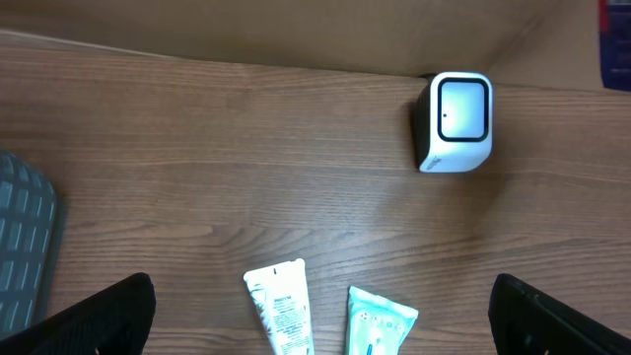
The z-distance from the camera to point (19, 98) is 43.8 centimeters.
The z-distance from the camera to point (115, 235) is 40.1 centimeters.
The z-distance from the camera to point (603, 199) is 50.4 centimeters.
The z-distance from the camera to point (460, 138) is 42.3 centimeters.
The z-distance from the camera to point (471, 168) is 46.0 centimeters.
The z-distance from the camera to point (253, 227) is 42.5 centimeters.
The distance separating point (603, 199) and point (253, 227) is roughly 54.7 centimeters.
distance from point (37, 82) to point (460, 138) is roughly 59.2 centimeters
